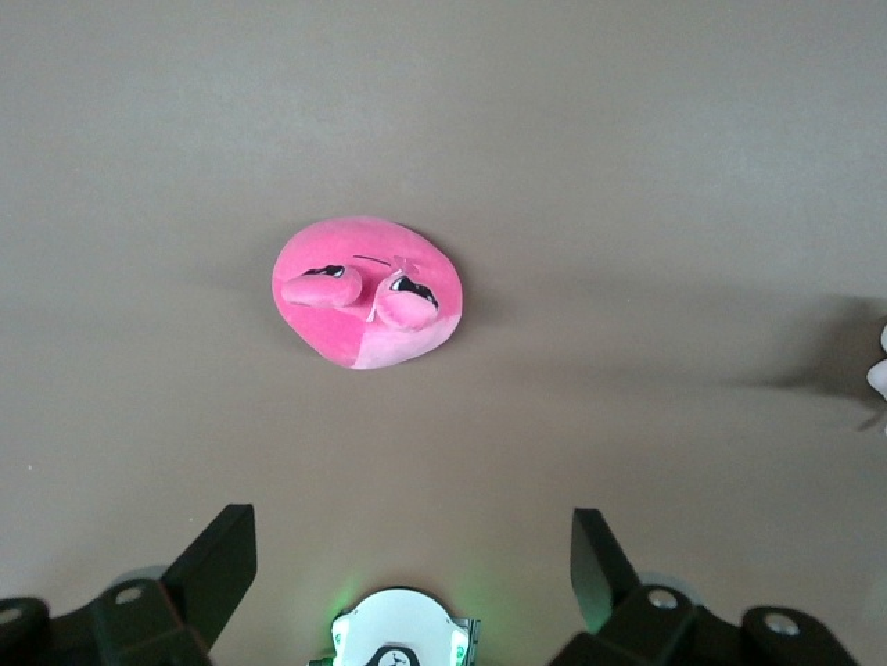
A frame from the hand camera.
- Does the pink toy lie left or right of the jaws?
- left
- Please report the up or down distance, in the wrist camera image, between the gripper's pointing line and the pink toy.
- 2.7 inches up
